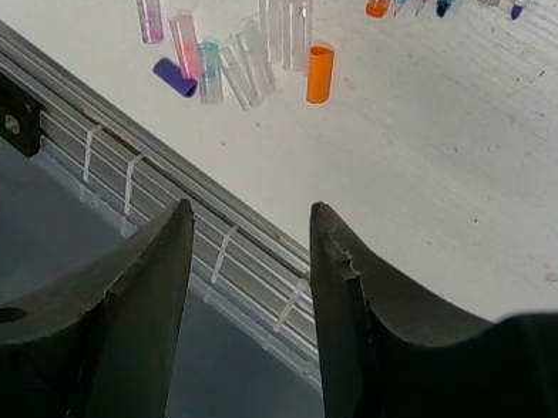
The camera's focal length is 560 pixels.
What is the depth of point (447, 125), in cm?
28.6
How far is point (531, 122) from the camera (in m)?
0.261
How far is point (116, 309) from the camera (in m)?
0.081
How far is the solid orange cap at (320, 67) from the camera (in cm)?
31.3
